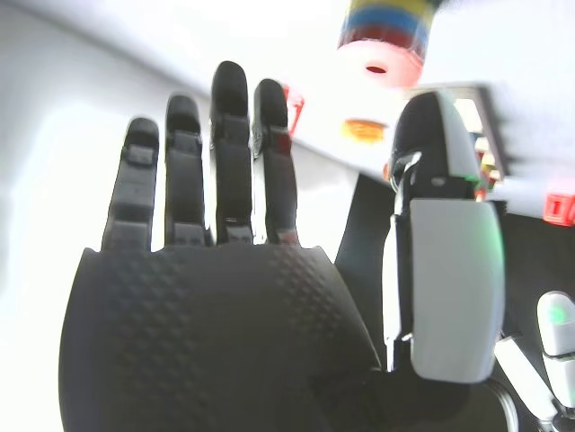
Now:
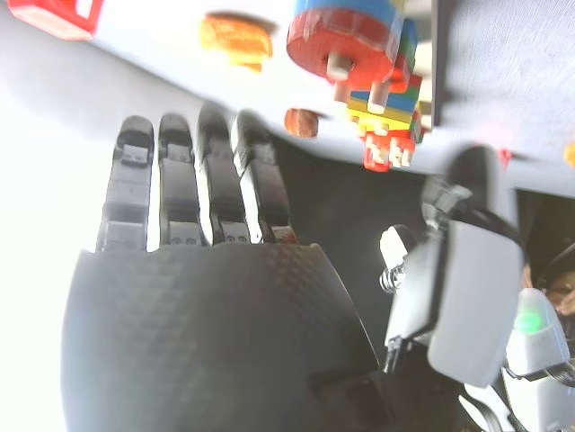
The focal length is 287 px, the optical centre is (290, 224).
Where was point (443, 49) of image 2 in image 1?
[495, 135]
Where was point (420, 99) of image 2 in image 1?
[486, 163]
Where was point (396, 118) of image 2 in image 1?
hidden
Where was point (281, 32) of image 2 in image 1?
[392, 126]
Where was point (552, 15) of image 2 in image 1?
[555, 123]
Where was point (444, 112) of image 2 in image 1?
[511, 167]
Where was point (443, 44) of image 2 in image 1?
[494, 133]
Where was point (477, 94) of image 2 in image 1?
[531, 157]
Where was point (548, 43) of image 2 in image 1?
[562, 134]
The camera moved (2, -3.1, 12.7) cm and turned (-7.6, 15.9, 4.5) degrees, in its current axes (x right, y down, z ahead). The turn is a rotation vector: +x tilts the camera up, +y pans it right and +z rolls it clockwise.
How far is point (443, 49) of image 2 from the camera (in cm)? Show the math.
In image 1: (495, 135)
Lens distortion: too large to triangulate
Depth by eye ~ 15.6 cm
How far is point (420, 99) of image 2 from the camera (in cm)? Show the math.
In image 1: (486, 163)
Lens distortion: too large to triangulate
Depth by eye ~ 20.7 cm
